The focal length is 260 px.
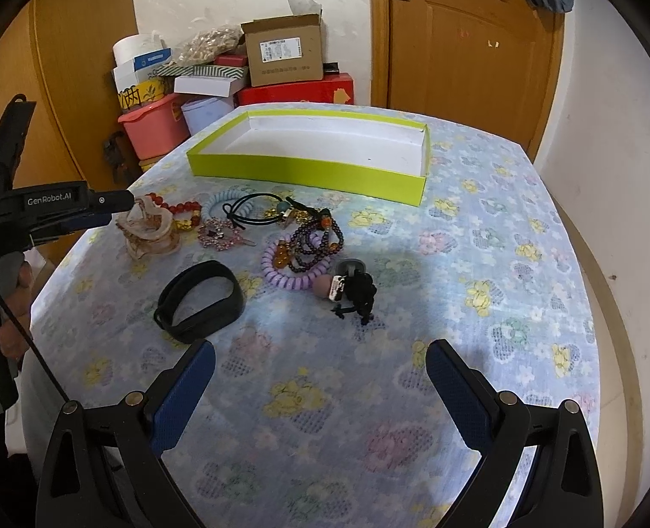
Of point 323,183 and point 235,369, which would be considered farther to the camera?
point 323,183

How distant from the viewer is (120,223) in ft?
0.622

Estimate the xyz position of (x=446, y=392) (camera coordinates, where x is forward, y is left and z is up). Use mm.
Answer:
(85, -47, -49)

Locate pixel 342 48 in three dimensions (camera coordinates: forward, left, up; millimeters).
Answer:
(745, -70, 812)

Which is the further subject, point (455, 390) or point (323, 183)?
point (323, 183)

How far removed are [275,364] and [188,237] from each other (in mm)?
151

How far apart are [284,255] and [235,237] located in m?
0.051

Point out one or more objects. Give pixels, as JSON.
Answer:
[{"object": "brown wooden door", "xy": [465, 46]}]

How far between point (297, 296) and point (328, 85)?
2.751 feet

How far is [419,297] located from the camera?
0.173 m

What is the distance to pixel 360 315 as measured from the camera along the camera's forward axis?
160mm

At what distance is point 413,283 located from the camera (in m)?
0.181

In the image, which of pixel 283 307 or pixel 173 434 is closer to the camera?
pixel 173 434

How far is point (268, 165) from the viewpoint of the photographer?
253mm

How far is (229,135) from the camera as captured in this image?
13.54 inches

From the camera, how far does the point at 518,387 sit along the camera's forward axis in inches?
4.85

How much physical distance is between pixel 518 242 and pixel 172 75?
3.342ft

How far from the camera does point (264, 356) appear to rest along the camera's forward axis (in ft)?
0.496
